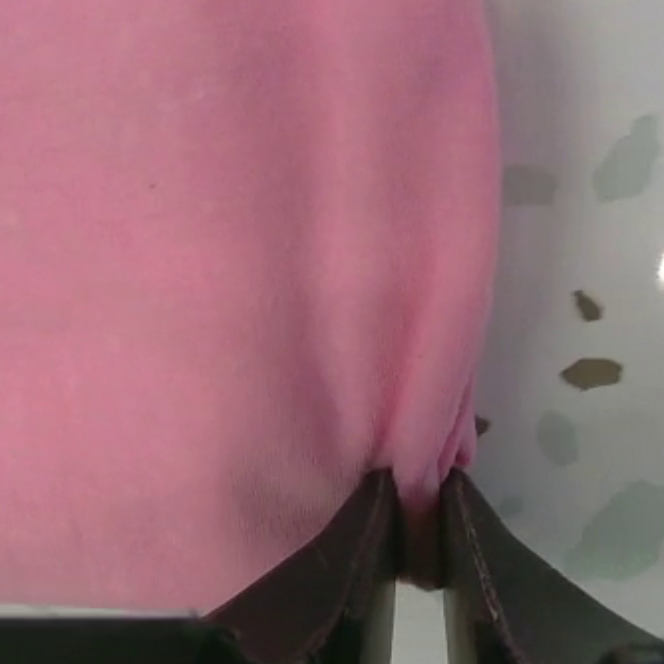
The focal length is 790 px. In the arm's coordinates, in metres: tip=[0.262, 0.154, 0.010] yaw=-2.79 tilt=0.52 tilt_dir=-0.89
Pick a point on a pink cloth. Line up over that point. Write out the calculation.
Pink cloth: at (136, 187)
Spot straight below the gripper: (416, 492)
Error right in the picture ≈ -0.046 m
Error up in the picture ≈ 0.056 m
Picture right, in the arm's axes = (cos(yaw), sin(yaw)) = (cos(-2.79), sin(-2.79)) = (-0.939, -0.344)
Picture up, in the arm's axes = (-sin(yaw), cos(yaw)) = (0.344, -0.939)
Move = error right · picture right + error up · picture up = -0.046 · (-0.939, -0.344) + 0.056 · (0.344, -0.939) = (0.062, -0.037) m
Target = tip + move = (0.262, 0.154) + (0.062, -0.037) = (0.324, 0.117) m
Distance to move = √(0.062² + (-0.037)²) = 0.072 m
Lined up already (within 0.02 m)? 0.072 ≥ 0.02, so no
